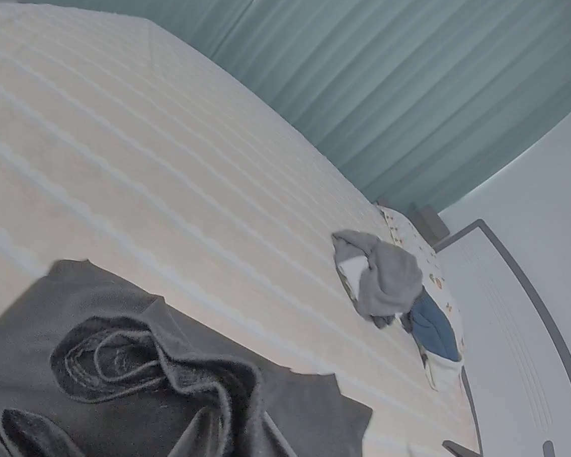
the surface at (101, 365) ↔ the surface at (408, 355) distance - 66.8cm
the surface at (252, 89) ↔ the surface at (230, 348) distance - 149.9cm
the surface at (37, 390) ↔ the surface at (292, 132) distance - 118.5cm
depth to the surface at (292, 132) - 114.2cm
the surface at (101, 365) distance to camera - 11.8cm
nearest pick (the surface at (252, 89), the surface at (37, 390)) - the surface at (37, 390)
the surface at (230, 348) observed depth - 22.8cm
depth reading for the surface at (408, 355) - 58.4cm
